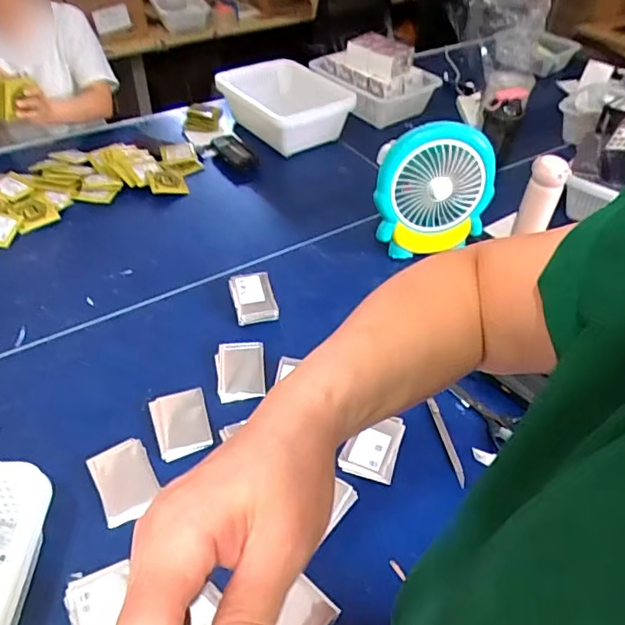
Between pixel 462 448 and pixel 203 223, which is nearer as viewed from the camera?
pixel 462 448

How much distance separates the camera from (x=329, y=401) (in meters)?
0.241

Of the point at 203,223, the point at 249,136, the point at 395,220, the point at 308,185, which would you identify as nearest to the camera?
the point at 395,220

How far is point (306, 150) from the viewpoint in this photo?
4.950 feet

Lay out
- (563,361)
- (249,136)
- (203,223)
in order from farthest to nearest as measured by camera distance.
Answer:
(249,136) > (203,223) > (563,361)

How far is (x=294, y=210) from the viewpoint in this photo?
1.309m

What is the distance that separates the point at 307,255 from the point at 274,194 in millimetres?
300

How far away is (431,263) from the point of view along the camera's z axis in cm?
36.7

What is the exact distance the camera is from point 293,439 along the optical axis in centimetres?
21.3

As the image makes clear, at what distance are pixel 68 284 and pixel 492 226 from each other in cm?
94.3

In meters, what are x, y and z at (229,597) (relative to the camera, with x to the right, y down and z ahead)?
(-0.028, 0.097, 0.181)

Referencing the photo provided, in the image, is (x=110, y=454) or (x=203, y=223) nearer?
(x=110, y=454)

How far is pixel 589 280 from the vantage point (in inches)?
10.81

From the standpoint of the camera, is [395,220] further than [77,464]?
Yes

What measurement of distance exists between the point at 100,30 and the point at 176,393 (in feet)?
6.281

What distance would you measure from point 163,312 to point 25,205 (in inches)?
19.42

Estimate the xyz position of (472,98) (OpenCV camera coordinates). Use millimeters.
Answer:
(505, -679, 1675)

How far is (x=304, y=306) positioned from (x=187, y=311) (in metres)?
0.228

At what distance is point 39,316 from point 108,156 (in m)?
0.530

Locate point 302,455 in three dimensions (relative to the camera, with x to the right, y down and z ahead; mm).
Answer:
(-4, 57, 211)

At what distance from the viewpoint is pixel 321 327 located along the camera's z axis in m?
1.004

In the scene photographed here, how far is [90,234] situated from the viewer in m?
1.222

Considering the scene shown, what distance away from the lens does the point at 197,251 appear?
3.838ft
